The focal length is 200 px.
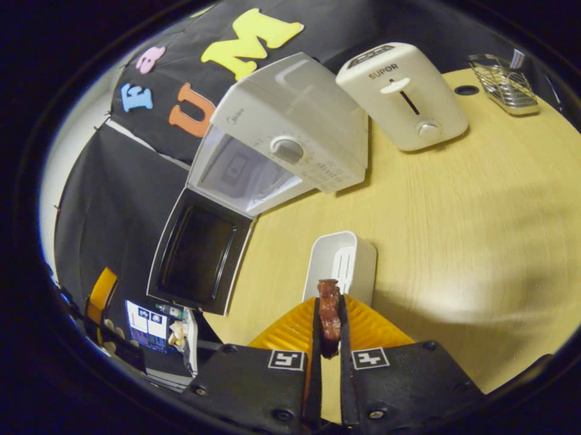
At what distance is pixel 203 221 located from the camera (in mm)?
480

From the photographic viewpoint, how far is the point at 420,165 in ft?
0.721

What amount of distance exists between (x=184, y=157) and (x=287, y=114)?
3.290 ft

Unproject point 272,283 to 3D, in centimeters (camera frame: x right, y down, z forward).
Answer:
(-3.8, 14.4, 35.7)

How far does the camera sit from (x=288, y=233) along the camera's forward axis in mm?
392

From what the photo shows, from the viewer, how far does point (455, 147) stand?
0.590 ft

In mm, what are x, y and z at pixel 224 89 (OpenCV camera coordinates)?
(-302, -593, 599)

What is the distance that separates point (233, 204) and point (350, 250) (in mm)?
384

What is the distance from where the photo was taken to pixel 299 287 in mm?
289

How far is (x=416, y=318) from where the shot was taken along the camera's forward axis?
0.136 meters

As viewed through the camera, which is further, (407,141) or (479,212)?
(407,141)

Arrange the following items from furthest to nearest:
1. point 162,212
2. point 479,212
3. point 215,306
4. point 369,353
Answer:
point 162,212
point 215,306
point 479,212
point 369,353

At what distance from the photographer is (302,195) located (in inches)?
16.79

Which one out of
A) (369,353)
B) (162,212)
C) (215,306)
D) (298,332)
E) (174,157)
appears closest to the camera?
(369,353)

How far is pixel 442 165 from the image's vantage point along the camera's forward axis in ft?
0.626

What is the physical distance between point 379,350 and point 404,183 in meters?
0.244

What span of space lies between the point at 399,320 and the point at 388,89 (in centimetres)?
28.5

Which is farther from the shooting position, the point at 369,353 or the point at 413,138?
the point at 413,138

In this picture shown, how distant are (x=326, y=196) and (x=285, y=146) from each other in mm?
161

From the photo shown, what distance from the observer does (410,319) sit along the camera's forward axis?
140mm

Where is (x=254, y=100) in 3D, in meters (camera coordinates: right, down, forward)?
(-0.045, -0.144, 0.173)

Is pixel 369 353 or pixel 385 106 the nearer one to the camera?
pixel 369 353

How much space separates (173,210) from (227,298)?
0.299 metres
